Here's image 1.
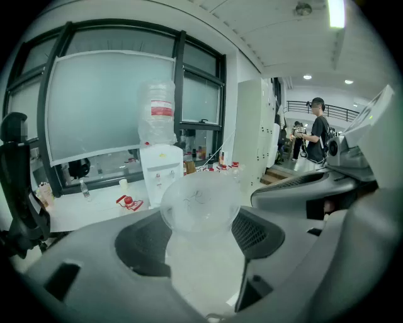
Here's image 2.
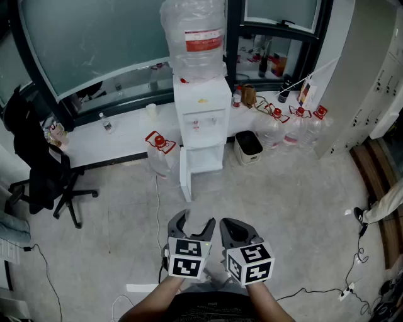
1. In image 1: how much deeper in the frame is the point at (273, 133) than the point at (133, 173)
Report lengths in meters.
About 0.69 meters
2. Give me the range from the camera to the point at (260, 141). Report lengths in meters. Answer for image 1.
About 1.30 meters
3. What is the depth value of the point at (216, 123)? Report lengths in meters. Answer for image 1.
About 1.68 meters
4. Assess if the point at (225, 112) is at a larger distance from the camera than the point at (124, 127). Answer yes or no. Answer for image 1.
Yes
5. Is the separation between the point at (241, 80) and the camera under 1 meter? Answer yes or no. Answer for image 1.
No
